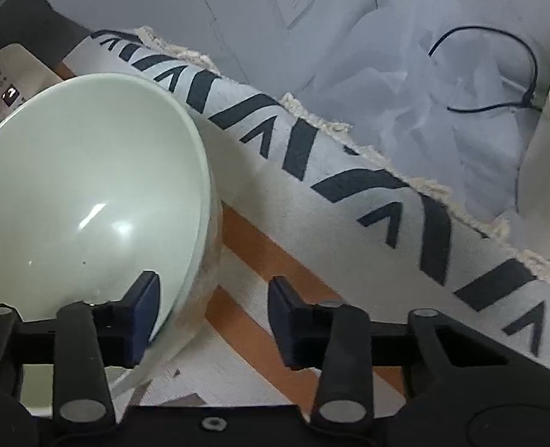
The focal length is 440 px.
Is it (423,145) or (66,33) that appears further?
(423,145)

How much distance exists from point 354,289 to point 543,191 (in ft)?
1.575

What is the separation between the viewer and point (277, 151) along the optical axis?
21.9 cm

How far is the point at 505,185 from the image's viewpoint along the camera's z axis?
674 millimetres

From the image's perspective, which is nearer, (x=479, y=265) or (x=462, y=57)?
(x=479, y=265)

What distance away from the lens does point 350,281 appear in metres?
0.188

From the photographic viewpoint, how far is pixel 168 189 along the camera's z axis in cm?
20.0

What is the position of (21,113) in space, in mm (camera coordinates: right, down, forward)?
(-125, -53, 187)

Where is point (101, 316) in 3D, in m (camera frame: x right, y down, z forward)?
(-0.040, 0.022, 0.095)

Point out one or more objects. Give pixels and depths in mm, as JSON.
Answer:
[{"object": "green bowl", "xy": [78, 196], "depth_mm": 218}, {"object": "rolled patterned mat", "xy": [380, 184], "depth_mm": 202}]

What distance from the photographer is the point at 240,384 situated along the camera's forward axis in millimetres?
185

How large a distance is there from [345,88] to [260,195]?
0.598 m

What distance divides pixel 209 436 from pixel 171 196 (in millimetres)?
156

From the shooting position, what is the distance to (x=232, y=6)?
565 mm

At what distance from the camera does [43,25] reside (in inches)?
13.72

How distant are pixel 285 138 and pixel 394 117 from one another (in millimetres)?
561

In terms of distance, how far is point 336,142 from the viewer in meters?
0.221

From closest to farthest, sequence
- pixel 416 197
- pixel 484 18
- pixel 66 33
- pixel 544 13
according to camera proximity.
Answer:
1. pixel 416 197
2. pixel 66 33
3. pixel 544 13
4. pixel 484 18
